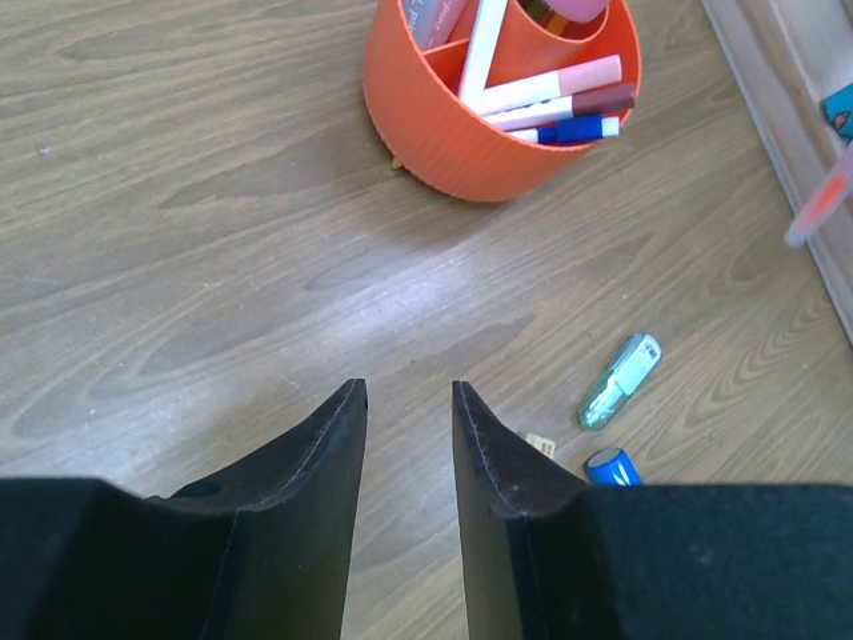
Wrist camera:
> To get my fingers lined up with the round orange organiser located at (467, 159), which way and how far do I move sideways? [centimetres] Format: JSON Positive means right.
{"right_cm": 2.6}
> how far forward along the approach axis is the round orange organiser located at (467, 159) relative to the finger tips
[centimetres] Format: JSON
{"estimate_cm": 16.7}
